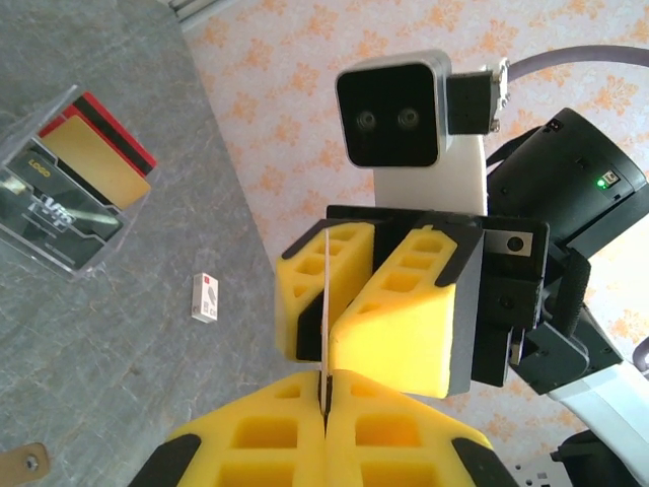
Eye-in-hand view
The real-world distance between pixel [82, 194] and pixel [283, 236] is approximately 17.1 in.
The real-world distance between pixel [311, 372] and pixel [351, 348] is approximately 0.7 in.
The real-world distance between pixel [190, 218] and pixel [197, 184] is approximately 2.6 in.
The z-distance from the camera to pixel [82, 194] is 12.7 in.
